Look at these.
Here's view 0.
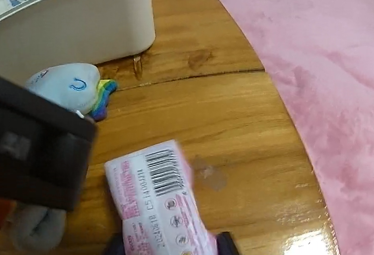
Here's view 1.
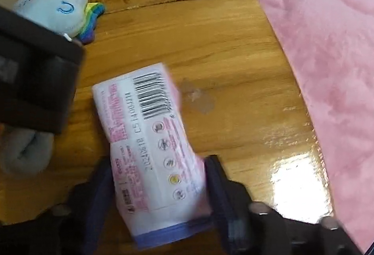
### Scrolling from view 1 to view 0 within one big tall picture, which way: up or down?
up

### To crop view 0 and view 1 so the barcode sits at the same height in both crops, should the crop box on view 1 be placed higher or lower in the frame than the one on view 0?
higher

